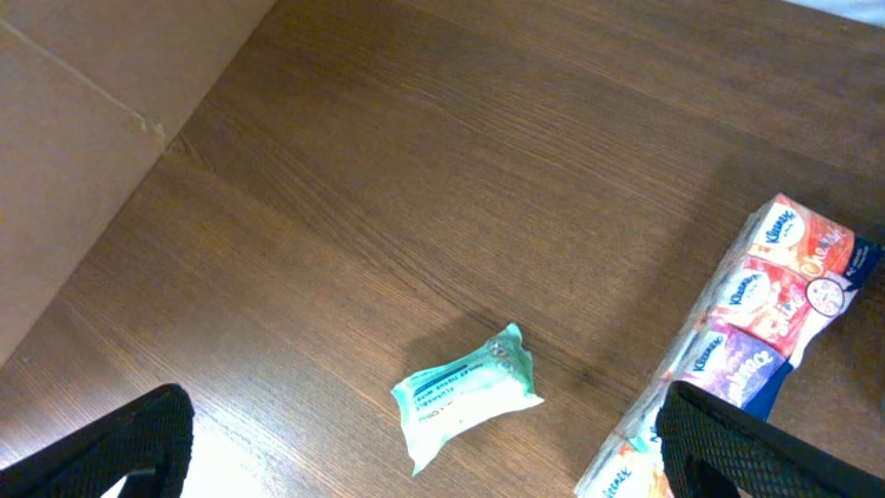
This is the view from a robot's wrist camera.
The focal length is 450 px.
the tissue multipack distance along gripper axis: 17.8 cm
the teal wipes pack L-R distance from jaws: Right by 1.5 cm
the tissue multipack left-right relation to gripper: Right
